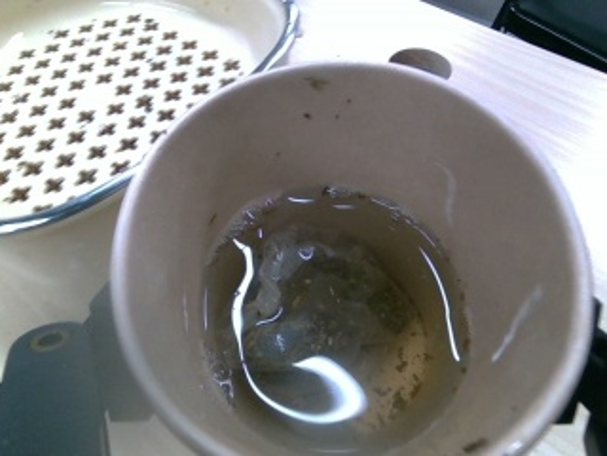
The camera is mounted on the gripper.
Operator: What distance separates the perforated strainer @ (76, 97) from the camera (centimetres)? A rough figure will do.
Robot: approx. 16 cm
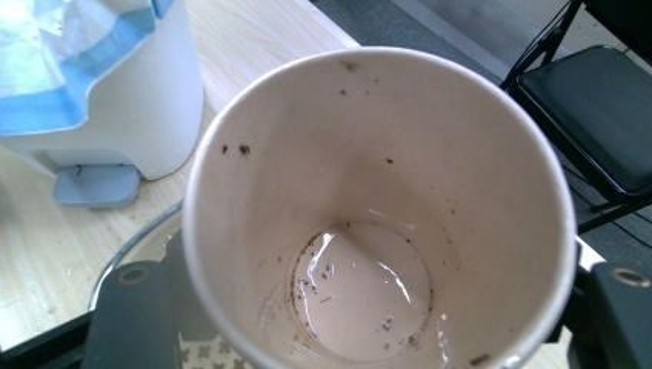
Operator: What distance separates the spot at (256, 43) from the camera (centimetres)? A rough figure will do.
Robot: approx. 46 cm
